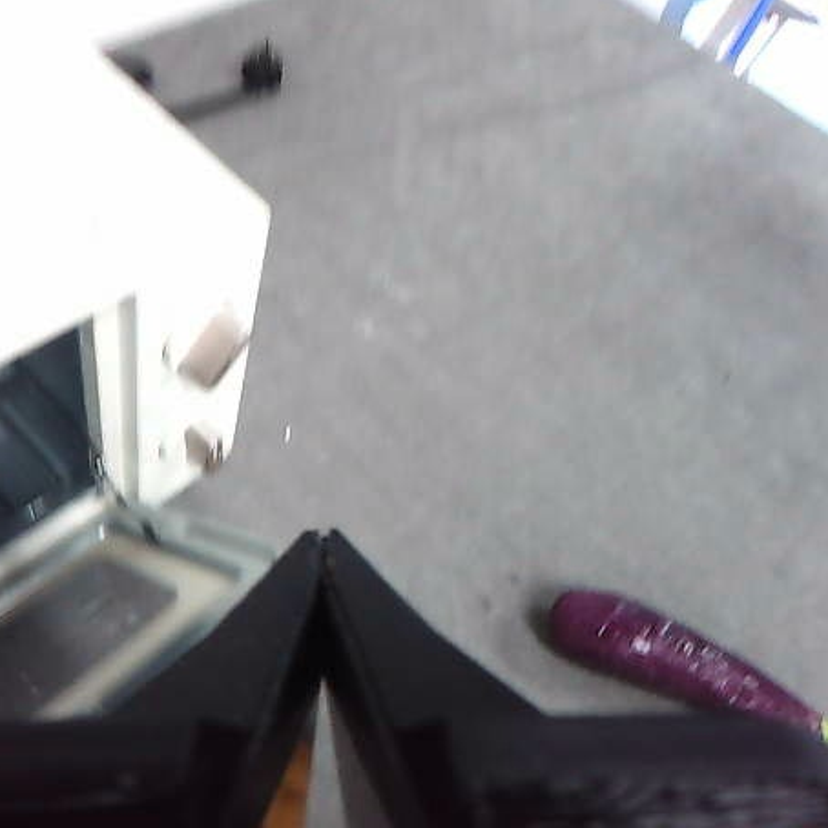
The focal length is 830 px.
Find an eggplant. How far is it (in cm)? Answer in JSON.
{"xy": [608, 631], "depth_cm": 44.7}
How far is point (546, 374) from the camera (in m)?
0.573
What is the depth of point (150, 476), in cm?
41.2
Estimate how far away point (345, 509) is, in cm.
48.7
